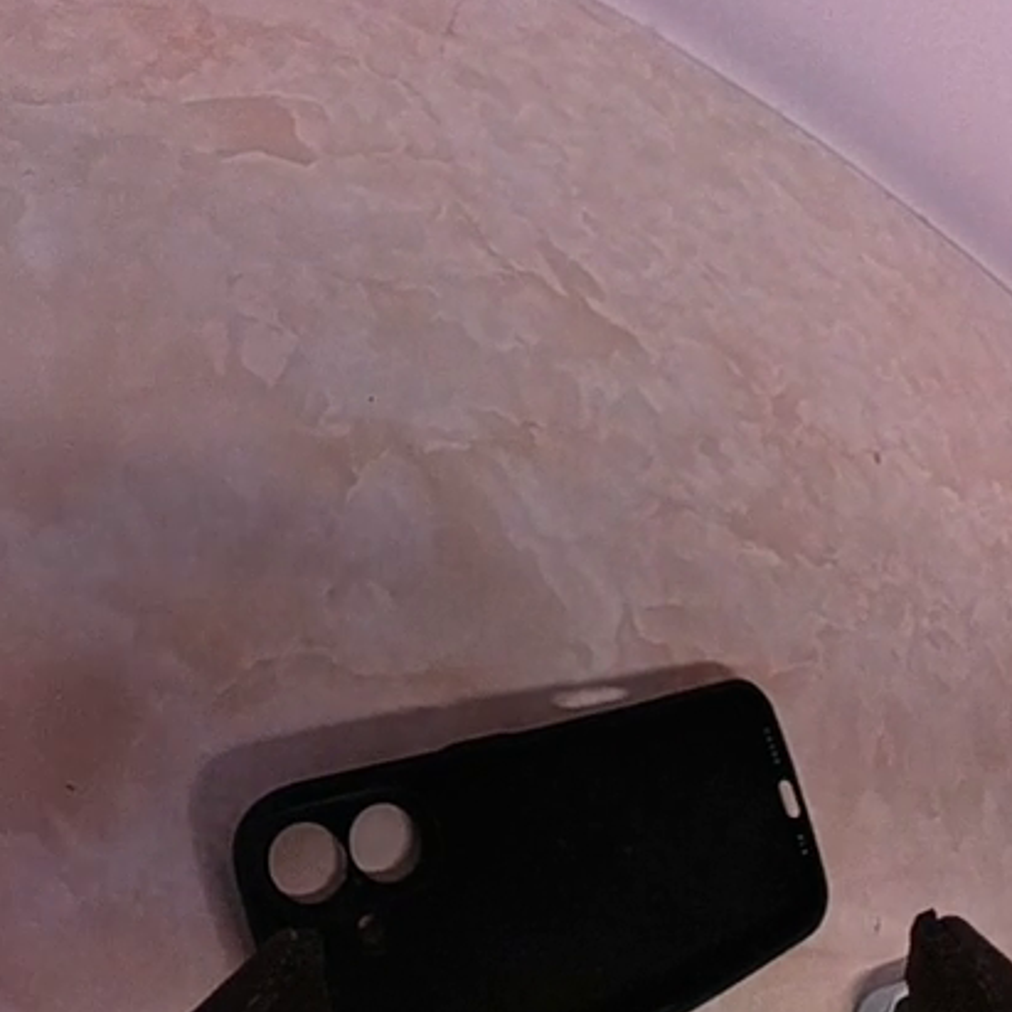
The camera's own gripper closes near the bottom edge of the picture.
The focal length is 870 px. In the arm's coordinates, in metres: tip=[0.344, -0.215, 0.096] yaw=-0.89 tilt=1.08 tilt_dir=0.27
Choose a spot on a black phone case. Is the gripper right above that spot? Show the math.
Black phone case: pixel (619, 860)
Spot straight below the gripper: (363, 965)
Gap right in the picture ≈ 0.061 m
Gap up in the picture ≈ 0.026 m
Picture right, in the arm's axes = (cos(yaw), sin(yaw)) = (cos(-0.89), sin(-0.89)) = (0.629, -0.777)
Picture up, in the arm's axes = (-sin(yaw), cos(yaw)) = (0.777, 0.629)
Move = gap right · picture right + gap up · picture up = 0.061 · (0.629, -0.777) + 0.026 · (0.777, 0.629) = (0.059, -0.031) m
Target = tip + move = (0.344, -0.215) + (0.059, -0.031) = (0.403, -0.246) m
Distance to move = √(0.059² + (-0.031)²) = 0.067 m
Lined up (within 0.02 m)? 0.067 ≥ 0.02, so no
